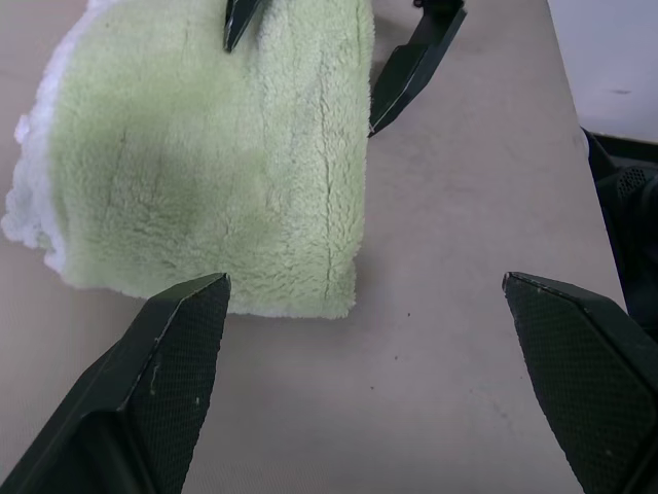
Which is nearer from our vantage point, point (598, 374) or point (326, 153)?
point (598, 374)

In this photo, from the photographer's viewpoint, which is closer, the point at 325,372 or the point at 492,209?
the point at 325,372

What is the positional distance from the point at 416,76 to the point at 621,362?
156 millimetres

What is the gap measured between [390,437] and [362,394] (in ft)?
0.055

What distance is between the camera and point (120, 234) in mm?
125

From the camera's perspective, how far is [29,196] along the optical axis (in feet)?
0.418

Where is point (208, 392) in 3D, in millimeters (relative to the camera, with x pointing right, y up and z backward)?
(-25, -30, -84)

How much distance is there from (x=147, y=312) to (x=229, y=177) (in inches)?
2.95

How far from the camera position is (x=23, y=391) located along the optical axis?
0.124m

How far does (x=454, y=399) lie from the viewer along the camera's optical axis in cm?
14.5

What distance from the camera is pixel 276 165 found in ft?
0.479

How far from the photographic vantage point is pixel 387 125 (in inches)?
7.46

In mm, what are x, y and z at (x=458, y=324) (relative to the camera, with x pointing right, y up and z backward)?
(50, -29, -157)

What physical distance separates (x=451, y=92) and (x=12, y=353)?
21.3 centimetres

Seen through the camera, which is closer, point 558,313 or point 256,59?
point 558,313

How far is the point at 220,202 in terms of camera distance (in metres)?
0.134

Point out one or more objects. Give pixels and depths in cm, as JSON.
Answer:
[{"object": "towel", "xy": [206, 155], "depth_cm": 13.9}]

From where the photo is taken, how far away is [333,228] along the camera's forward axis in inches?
5.61
